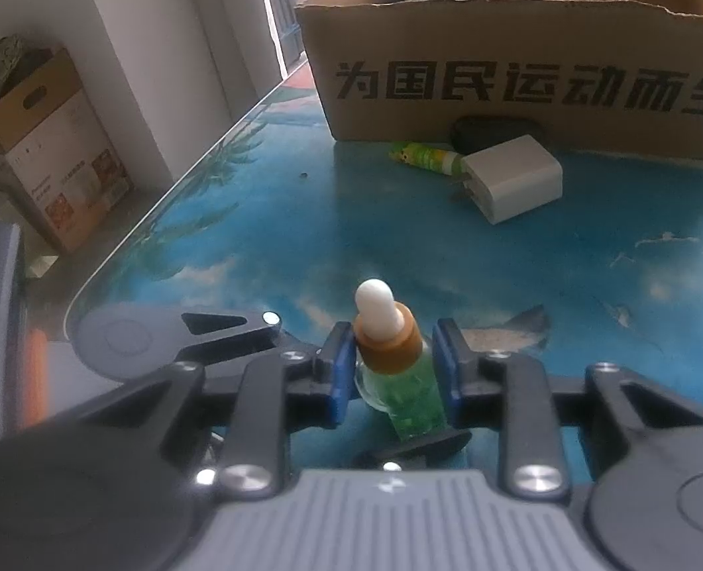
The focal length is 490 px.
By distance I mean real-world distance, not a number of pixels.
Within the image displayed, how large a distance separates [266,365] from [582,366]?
16.9cm

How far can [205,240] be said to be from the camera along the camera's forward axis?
344 mm

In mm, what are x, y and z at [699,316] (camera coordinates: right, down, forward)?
(175, 21, 205)

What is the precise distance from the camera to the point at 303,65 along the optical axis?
50.6 centimetres

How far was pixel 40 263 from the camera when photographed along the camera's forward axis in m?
1.242

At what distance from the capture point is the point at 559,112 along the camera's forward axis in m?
0.285

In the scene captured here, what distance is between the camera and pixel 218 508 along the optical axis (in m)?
0.056

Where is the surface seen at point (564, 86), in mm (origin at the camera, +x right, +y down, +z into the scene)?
(132, -123, 268)

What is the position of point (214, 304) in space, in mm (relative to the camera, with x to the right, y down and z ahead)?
(-86, 13, 301)

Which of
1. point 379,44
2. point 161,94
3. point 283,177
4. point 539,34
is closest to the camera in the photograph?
point 539,34

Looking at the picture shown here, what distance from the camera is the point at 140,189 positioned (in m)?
1.367

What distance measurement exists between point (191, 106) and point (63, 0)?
47.0 centimetres

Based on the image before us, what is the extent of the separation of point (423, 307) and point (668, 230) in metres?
0.152

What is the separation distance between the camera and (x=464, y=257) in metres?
0.274

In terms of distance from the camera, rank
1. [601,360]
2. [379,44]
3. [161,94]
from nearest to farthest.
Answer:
[601,360]
[379,44]
[161,94]

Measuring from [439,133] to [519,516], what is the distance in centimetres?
32.2

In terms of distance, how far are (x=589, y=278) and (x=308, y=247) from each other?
0.171m

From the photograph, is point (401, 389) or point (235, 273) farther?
point (235, 273)

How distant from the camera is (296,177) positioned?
36.5cm

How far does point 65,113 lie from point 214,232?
1107 millimetres

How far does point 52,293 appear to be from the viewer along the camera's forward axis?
1198mm

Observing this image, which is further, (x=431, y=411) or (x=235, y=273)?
(x=235, y=273)

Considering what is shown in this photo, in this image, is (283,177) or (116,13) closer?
(283,177)
